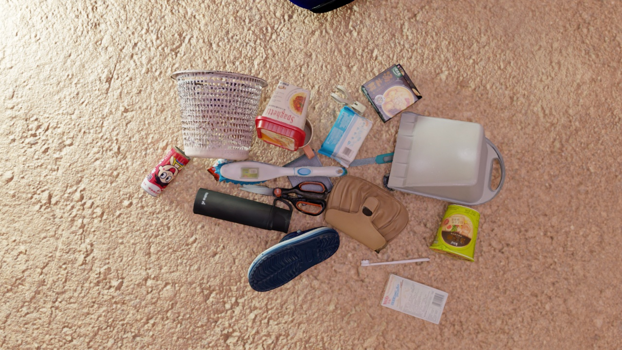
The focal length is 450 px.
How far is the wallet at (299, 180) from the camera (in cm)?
116.0
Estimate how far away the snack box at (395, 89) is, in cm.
115.6
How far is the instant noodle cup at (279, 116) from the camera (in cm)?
101.6
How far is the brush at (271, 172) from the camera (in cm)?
110.4
